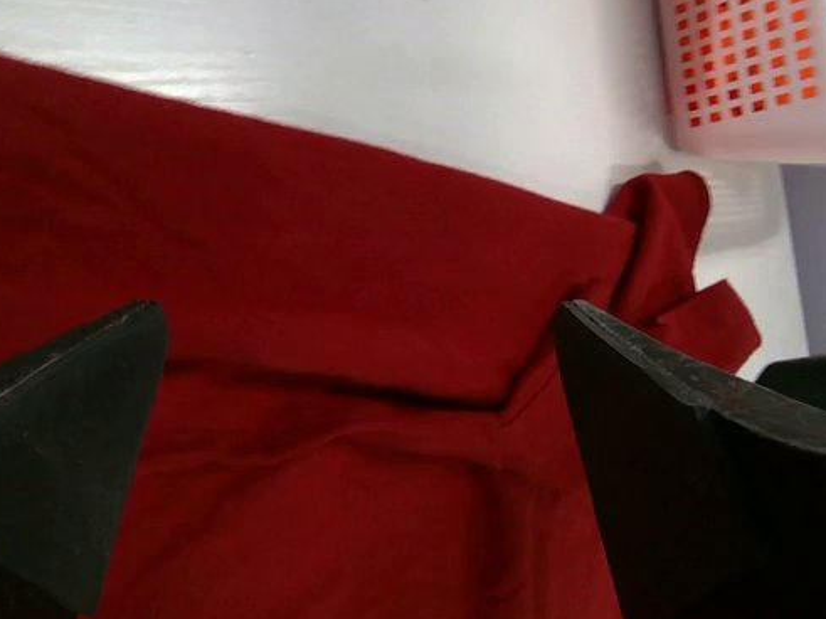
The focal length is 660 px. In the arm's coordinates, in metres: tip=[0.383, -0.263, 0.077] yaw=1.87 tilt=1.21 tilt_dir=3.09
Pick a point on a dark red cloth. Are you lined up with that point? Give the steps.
Dark red cloth: pixel (362, 463)
Where the gripper would land if it went straight down: (244, 324)
Offset right in the picture ≈ 0.057 m
Offset up in the picture ≈ -0.045 m
Picture right, in the arm's axes = (cos(yaw), sin(yaw)) = (cos(1.87), sin(1.87)) = (-0.295, 0.956)
Picture up, in the arm's axes = (-sin(yaw), cos(yaw)) = (-0.956, -0.295)
Move = offset right * picture right + offset up * picture up = 0.057 * (-0.295, 0.956) + (-0.045) * (-0.956, -0.295) = (0.026, 0.068) m
Goal = tip + move = (0.383, -0.263) + (0.026, 0.068) = (0.409, -0.195) m
Distance to move = sqrt(0.026^2 + 0.068^2) = 0.073 m
Lined up (within 0.02 m)? 0.073 >= 0.02, so no
